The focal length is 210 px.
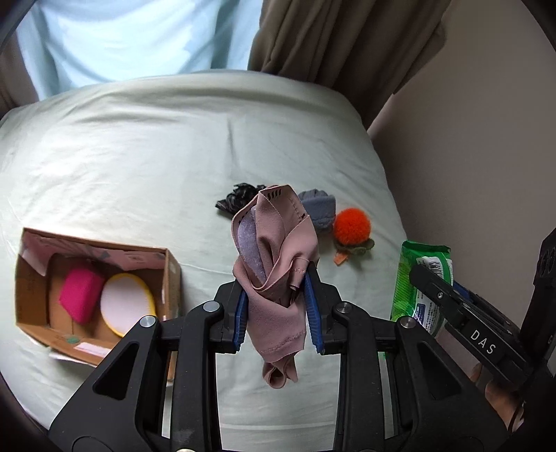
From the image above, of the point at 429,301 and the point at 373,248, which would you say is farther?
the point at 373,248

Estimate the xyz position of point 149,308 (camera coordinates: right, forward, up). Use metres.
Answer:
(-0.188, 0.250, -0.139)

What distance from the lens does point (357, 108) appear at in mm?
740

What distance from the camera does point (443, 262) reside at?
0.458 feet

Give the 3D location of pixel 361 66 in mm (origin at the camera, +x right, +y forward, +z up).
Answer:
(300, 592, 528)

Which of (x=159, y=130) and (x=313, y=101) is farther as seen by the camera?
(x=313, y=101)

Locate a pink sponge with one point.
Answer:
[80,296]

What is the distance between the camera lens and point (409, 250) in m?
0.156

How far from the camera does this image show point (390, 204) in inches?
18.68

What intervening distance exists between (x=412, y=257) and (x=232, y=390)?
1.010ft

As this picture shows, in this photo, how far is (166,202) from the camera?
0.349m

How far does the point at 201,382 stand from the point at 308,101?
61.2 centimetres

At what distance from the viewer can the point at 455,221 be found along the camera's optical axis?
434 millimetres

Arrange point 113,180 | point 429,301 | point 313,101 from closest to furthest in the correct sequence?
1. point 429,301
2. point 113,180
3. point 313,101

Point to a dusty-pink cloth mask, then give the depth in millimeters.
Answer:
(275,264), 101 millimeters

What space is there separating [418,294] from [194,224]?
0.335 metres

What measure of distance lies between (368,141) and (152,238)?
1.944ft

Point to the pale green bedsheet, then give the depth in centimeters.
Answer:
[139,167], 36.1 centimeters

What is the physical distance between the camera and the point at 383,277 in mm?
384

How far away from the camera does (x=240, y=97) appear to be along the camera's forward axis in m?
0.484

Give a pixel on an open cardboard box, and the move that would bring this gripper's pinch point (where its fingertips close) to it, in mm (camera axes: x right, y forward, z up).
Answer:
(167,275), offset (-128, 86, -36)
